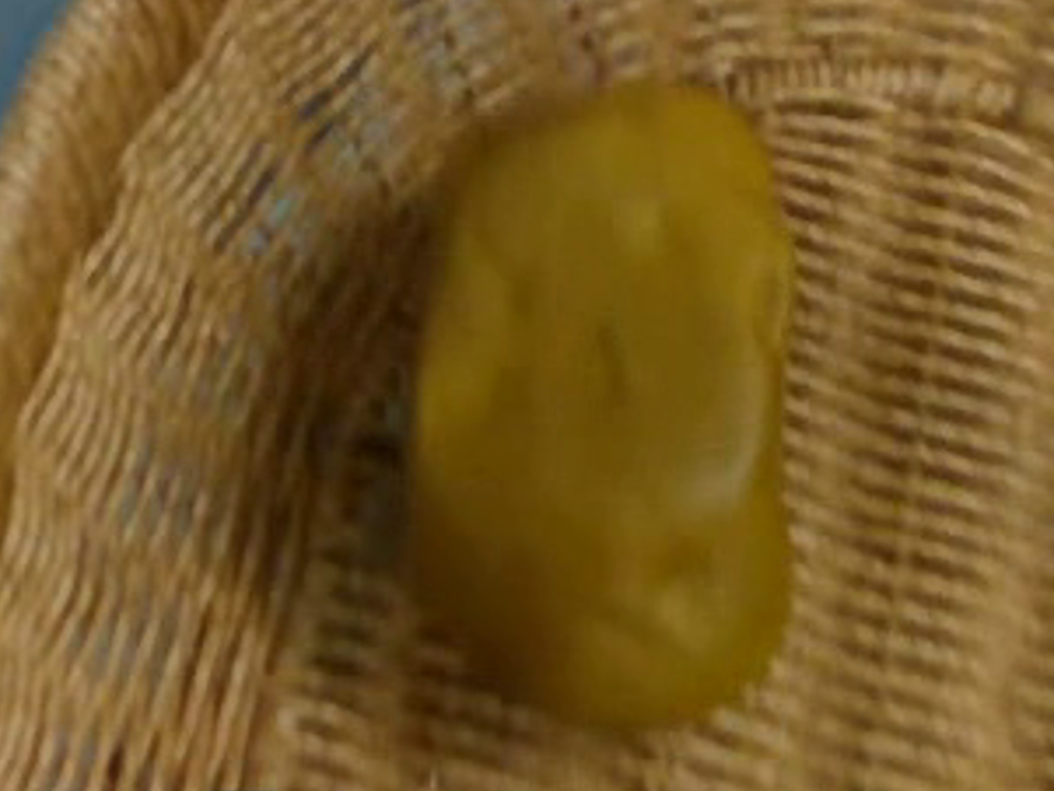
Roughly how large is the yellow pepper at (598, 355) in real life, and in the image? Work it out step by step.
Actual span ~ 8.9 cm
Edge pixels: (595, 729), (601, 92)
Apparent span = sqrt((601 - 595)**2 + (729 - 92)**2) = 637 px
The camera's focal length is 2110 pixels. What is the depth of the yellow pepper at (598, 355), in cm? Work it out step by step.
Distance = focal length * actual span / apparent span = 2110 * 8.9 / 637 = 29.5 cm
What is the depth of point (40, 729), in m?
0.288
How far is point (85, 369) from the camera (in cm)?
29.5
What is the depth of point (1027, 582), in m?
0.319
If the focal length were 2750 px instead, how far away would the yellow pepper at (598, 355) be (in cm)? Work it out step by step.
Distance = focal length * actual span / apparent span = 2750 * 8.9 / 637 = 38.4 cm
